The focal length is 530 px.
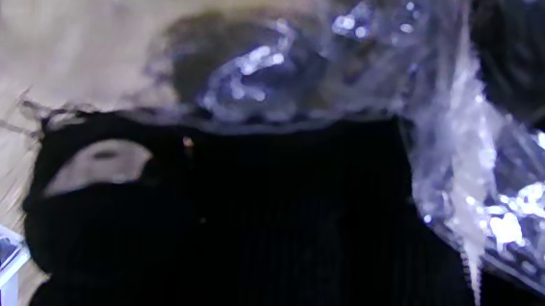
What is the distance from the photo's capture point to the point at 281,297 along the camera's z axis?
0.079 m

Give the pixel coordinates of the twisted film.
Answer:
(486, 188)

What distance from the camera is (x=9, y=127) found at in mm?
202

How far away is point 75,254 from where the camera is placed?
0.083 m

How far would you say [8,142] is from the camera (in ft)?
0.679

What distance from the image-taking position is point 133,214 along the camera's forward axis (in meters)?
0.083

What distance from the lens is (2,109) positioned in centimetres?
19.0

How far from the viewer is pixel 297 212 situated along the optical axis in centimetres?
8.5
